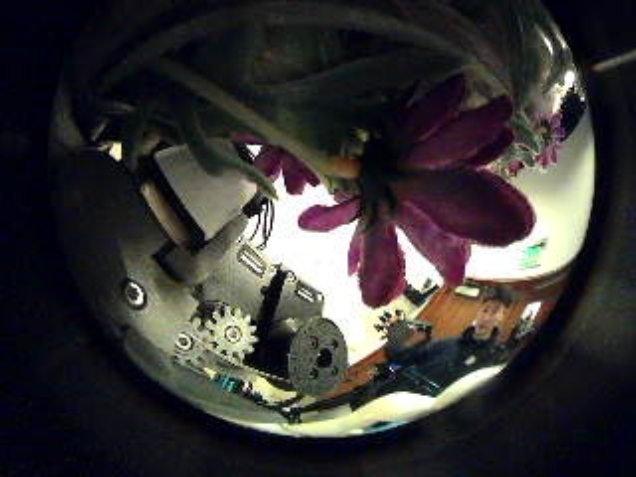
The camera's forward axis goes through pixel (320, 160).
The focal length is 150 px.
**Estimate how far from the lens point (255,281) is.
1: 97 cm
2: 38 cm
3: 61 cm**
1

